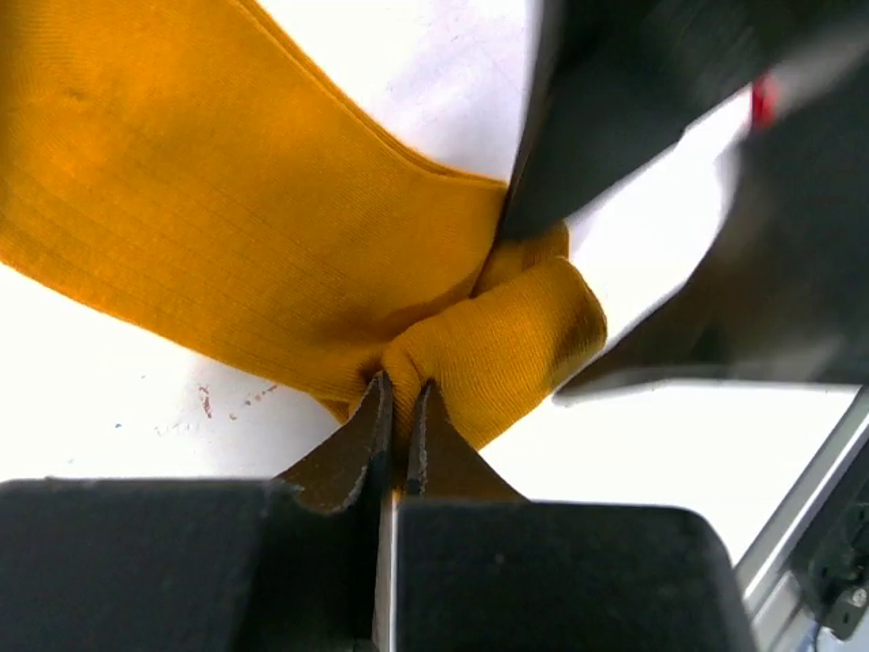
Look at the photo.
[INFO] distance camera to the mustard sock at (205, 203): 13.7 cm
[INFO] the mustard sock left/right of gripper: left
